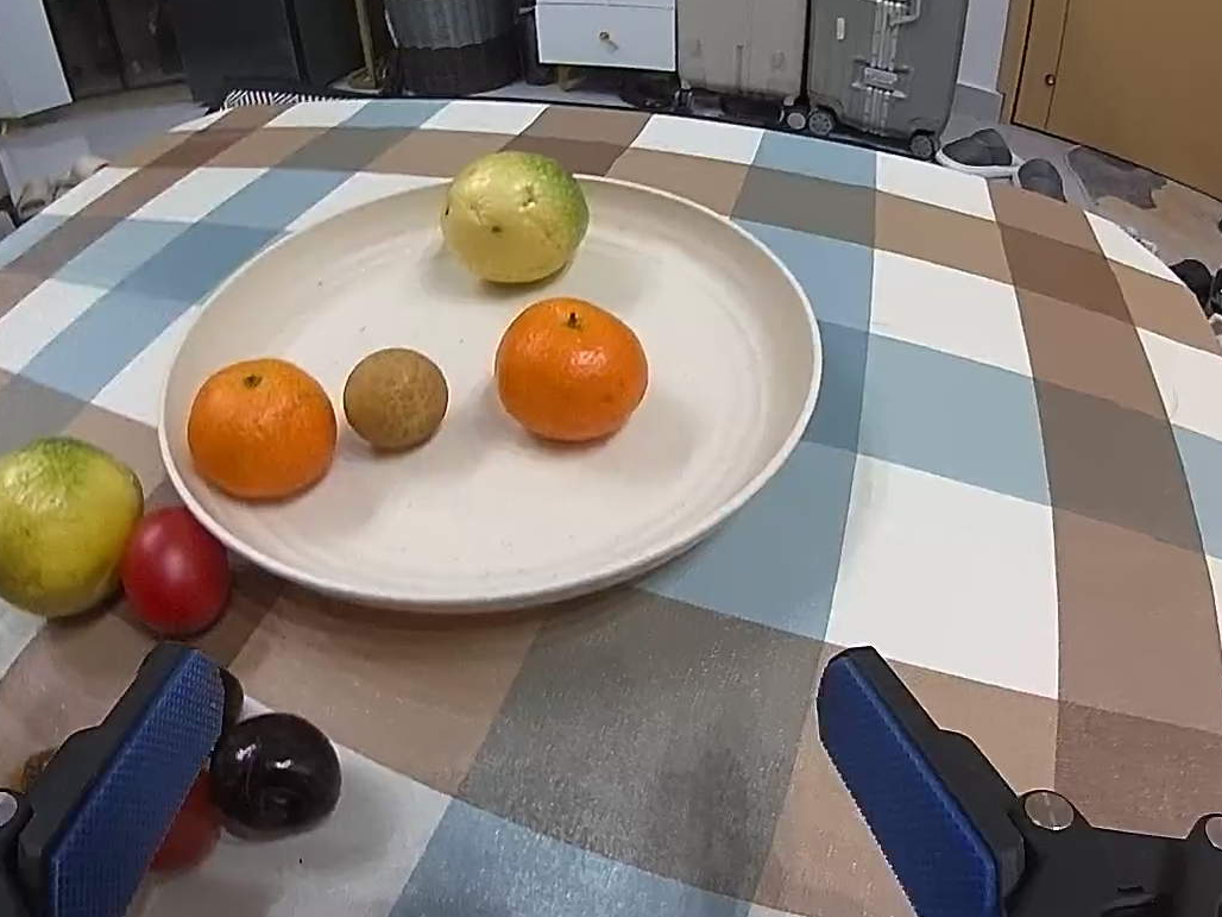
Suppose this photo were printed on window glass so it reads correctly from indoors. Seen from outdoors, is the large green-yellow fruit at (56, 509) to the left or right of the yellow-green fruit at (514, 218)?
Right
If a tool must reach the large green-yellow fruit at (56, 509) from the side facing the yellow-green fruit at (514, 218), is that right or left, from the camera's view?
Right
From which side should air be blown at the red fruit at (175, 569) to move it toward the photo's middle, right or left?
Left
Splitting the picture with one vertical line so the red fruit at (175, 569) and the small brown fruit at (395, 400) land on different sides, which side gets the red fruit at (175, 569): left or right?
Left
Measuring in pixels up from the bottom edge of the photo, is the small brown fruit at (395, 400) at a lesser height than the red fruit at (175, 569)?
No
